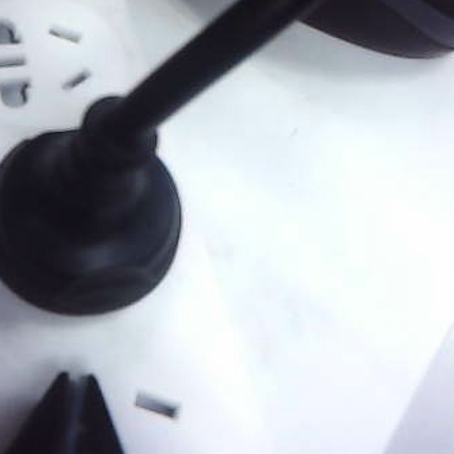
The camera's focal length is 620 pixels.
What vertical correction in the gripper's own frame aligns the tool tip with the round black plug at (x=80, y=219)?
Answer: Up by 2.1 centimeters
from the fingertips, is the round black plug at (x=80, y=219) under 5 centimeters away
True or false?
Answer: True
